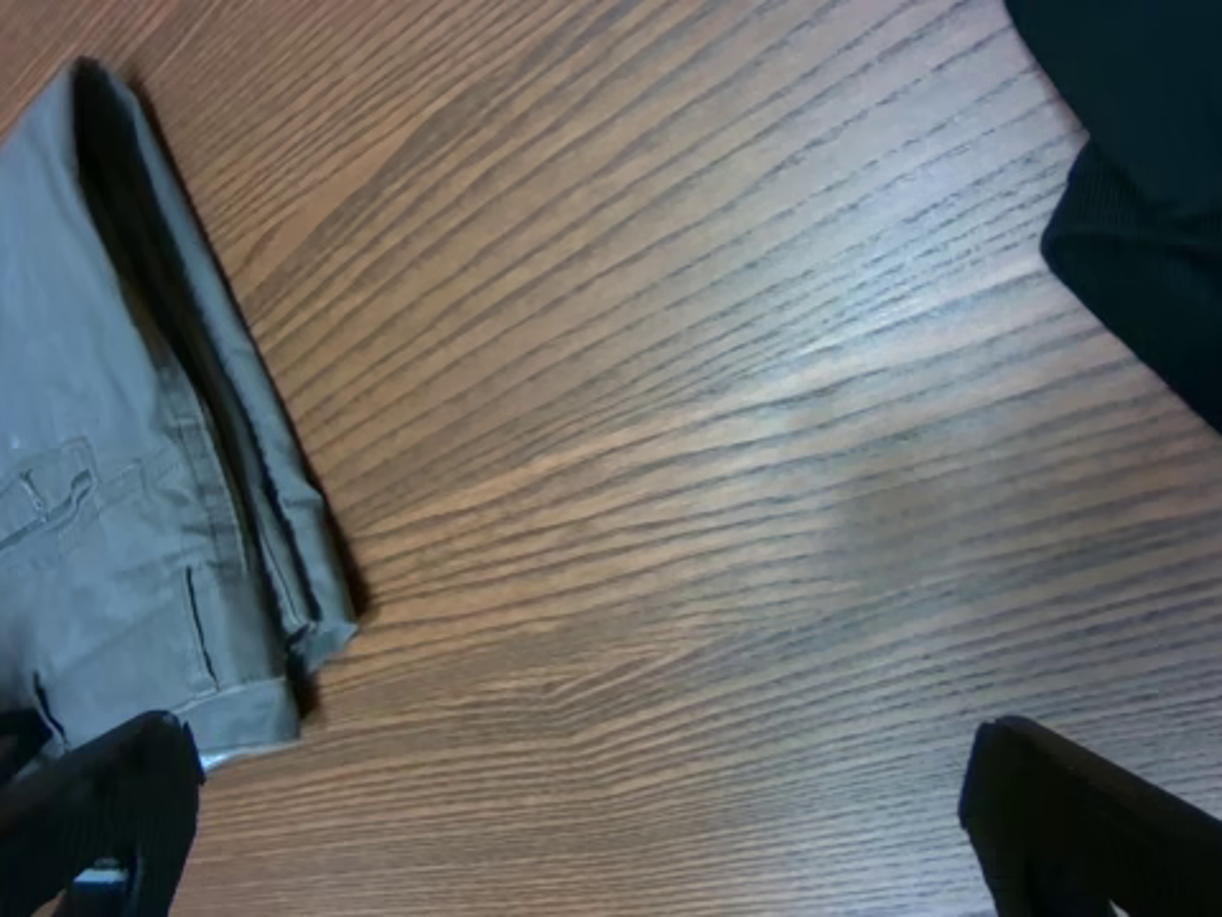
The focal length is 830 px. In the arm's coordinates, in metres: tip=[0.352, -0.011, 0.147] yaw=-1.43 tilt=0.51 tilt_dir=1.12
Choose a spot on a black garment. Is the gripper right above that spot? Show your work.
Black garment: at (1202, 243)
Spot straight below the gripper: (815, 501)
Error right in the image ~ 0.081 m
Error up in the image ~ 0.067 m
Image right, in the arm's axes = (cos(yaw), sin(yaw)) = (cos(-1.43), sin(-1.43)) = (0.140, -0.990)
Image up, in the arm's axes = (-sin(yaw), cos(yaw)) = (0.990, 0.140)
Move = error right * image right + error up * image up = 0.081 * (0.140, -0.990) + 0.067 * (0.990, 0.140) = (0.078, -0.071) m
Goal = tip + move = (0.352, -0.011) + (0.078, -0.071) = (0.430, -0.082) m
Distance to move = sqrt(0.078**2 + (-0.071)**2) = 0.105 m
Lined up (within 0.02 m)? 0.105 >= 0.02, so no
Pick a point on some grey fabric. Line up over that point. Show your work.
Grey fabric: at (87, 500)
Spot straight below the gripper: (815, 501)
Error right in the image ~ -0.295 m
Error up in the image ~ -0.023 m
Image right, in the arm's axes = (cos(yaw), sin(yaw)) = (cos(-1.43), sin(-1.43)) = (0.140, -0.990)
Image up, in the arm's axes = (-sin(yaw), cos(yaw)) = (0.990, 0.140)
Move = error right * image right + error up * image up = -0.295 * (0.140, -0.990) + (-0.023) * (0.990, 0.140) = (-0.064, 0.289) m
Goal = tip + move = (0.352, -0.011) + (-0.064, 0.289) = (0.288, 0.278) m
Distance to move = sqrt((-0.064)**2 + 0.289**2) = 0.296 m
Lined up before moving (within 0.02 m)? 0.296 >= 0.02, so no
